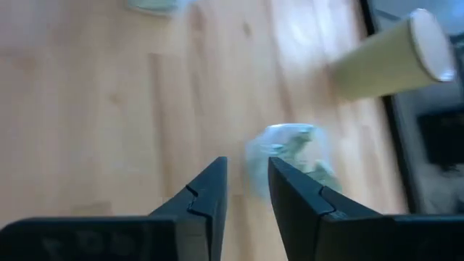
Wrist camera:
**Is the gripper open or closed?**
Slightly open

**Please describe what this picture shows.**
The blurry picture shows a black gripper above a light-brown surface with a whitish, partly green object near its fingers and a cream, cylindrical object toward the upper right.

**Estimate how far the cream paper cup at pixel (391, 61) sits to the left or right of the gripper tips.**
19.0 cm to the right

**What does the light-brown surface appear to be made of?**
Wood or a wood-look material

